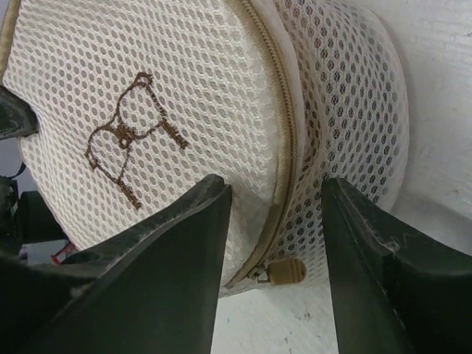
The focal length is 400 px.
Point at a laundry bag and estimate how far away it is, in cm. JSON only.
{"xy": [193, 67], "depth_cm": 14.2}
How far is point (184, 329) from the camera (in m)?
0.078
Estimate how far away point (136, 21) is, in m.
0.152
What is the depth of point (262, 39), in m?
0.125
